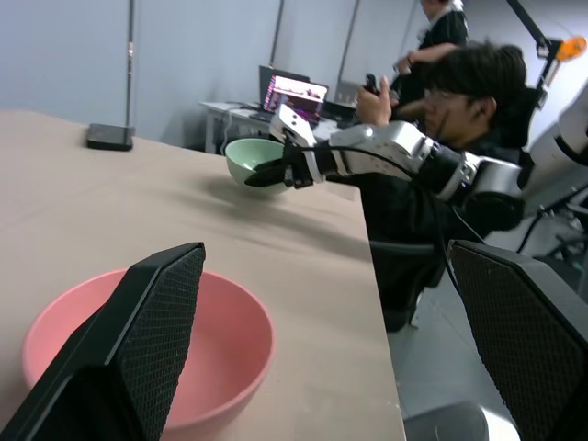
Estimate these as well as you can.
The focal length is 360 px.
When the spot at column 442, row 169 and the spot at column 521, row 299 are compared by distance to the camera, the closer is the spot at column 521, row 299.
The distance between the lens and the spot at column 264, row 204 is 561 mm.
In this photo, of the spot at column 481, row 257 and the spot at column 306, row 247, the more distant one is the spot at column 306, row 247.
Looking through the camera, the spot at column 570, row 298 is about 67 mm away.
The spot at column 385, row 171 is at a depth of 461 mm.
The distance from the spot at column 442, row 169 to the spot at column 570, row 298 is 394 mm.
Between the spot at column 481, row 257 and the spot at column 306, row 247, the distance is 373 mm.
